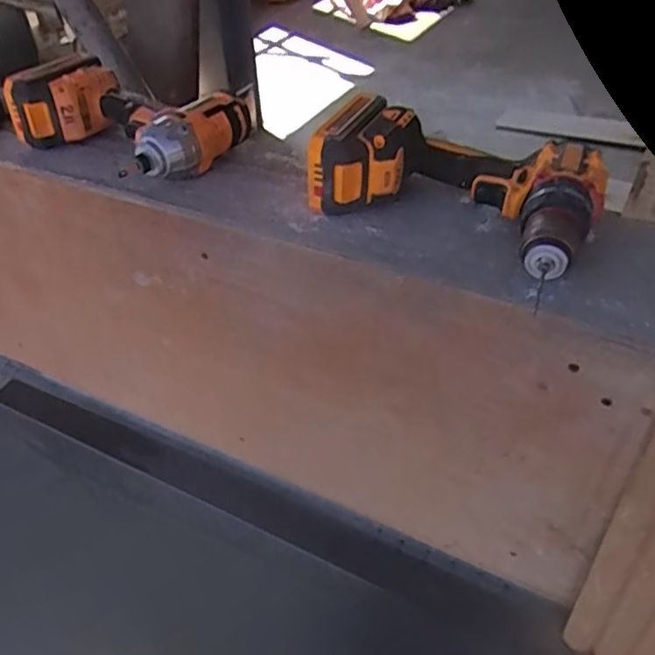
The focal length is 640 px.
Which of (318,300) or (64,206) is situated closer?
(318,300)

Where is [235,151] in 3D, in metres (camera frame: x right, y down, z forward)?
(-0.101, -0.195, 0.701)

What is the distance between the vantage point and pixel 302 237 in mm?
568

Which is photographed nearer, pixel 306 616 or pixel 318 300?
pixel 318 300

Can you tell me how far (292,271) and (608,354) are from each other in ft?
0.89

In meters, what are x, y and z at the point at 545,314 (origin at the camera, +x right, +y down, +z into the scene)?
(0.163, -0.010, 0.476)

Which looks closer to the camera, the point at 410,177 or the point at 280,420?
the point at 410,177

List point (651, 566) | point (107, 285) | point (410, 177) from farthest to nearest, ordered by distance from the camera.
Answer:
1. point (107, 285)
2. point (410, 177)
3. point (651, 566)

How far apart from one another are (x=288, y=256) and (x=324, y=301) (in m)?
0.05

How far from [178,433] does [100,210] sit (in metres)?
0.36

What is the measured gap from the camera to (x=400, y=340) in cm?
54.9

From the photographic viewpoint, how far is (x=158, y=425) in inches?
35.28

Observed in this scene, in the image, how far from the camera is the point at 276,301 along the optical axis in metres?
0.61

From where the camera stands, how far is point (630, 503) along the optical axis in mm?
517

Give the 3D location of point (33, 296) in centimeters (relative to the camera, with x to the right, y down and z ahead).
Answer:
(-40.6, -4.3, 87.9)

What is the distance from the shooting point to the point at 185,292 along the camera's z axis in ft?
2.19

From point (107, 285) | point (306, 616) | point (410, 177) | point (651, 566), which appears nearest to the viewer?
point (651, 566)

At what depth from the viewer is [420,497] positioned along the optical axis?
2.254 feet

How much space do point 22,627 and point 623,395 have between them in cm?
196.0

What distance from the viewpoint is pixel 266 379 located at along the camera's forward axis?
27.82 inches

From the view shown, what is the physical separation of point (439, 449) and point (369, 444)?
0.09 m

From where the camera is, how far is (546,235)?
469 millimetres

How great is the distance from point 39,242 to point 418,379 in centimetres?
47.3
